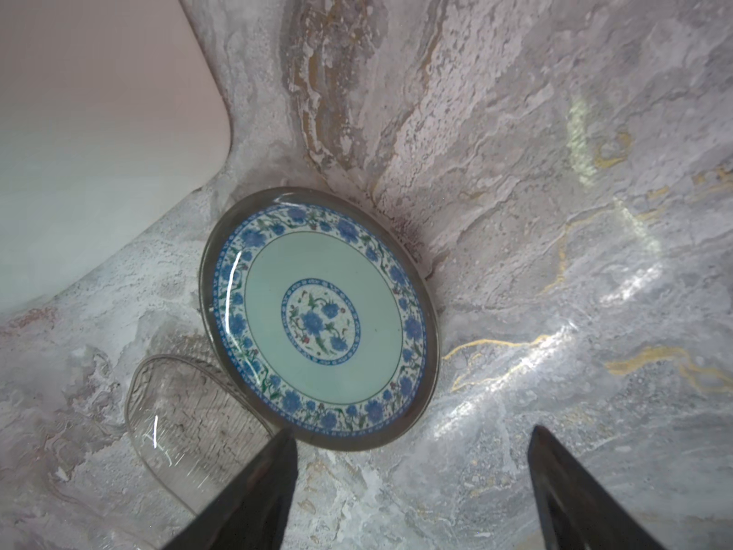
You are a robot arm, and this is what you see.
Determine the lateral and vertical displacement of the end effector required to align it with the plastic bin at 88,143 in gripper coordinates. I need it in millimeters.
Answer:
In the tool frame, pointing the fingers straight at the plastic bin at 88,143 calls for a shift of 212 millimeters to the left and 67 millimeters up.
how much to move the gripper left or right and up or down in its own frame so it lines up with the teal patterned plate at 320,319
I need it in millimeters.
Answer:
Aligning the claw with the teal patterned plate at 320,319 in the end effector's frame takes 55 millimeters to the left and 22 millimeters down.
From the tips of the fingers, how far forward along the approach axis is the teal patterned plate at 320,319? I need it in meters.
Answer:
Close to 0.093 meters.
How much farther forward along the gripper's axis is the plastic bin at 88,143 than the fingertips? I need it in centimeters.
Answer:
Around 15.1 centimeters to go.
